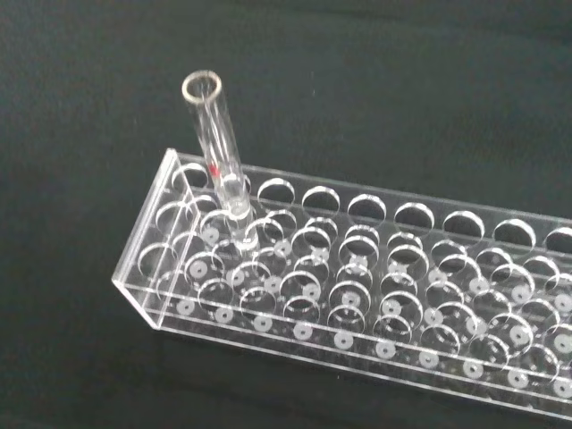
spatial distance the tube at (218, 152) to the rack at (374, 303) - 14 cm.
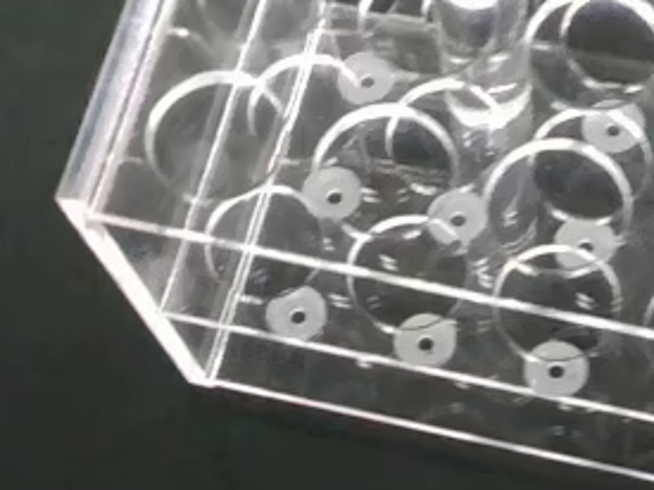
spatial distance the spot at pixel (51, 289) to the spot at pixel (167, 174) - 7 cm.
